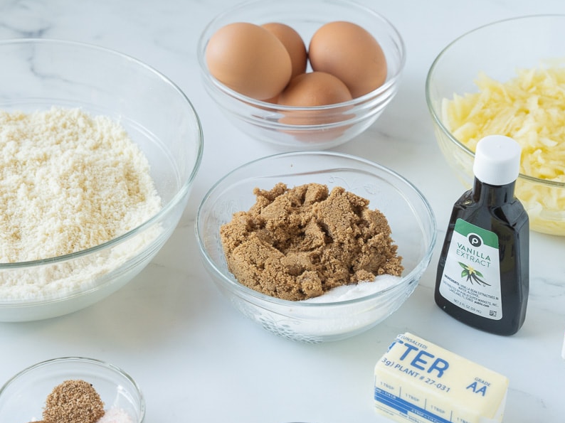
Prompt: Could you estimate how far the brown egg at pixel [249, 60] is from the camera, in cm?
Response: 84.2 cm.

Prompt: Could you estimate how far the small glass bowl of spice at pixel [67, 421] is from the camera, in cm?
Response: 69.6 cm.

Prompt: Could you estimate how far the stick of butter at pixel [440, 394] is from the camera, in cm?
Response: 68.3 cm.

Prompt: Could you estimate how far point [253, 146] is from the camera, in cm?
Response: 89.9 cm.

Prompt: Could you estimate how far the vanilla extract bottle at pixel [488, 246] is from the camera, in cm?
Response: 71.9 cm.

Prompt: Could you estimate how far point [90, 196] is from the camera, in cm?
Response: 78.6 cm.

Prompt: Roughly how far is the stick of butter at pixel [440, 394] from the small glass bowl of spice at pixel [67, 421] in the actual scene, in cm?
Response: 20.2 cm.

